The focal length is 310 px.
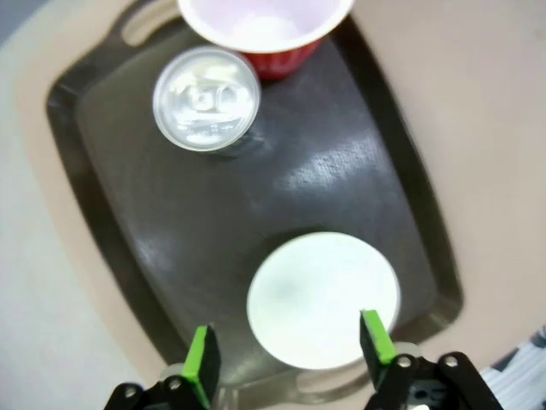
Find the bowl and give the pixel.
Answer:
(323, 298)

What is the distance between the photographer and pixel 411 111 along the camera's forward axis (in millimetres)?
258

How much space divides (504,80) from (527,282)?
244 millimetres

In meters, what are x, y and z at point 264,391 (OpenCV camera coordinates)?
(-0.008, 0.201, 0.296)

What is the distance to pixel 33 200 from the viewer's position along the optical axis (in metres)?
0.25

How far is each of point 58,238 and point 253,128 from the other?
8.58 inches

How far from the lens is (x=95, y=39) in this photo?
232 mm

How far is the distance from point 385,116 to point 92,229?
0.942 feet

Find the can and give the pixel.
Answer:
[206,99]

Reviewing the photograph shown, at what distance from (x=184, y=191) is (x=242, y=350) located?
0.17m

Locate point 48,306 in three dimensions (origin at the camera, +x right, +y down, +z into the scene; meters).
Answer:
(-0.244, 0.110, 0.265)

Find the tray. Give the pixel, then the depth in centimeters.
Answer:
(343, 171), 26.5 centimeters

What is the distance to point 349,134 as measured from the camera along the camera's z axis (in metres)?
0.26

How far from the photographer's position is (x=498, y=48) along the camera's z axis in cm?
24.3

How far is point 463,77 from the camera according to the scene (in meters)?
0.25

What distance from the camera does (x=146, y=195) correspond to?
25.7cm

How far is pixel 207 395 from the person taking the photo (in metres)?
0.10
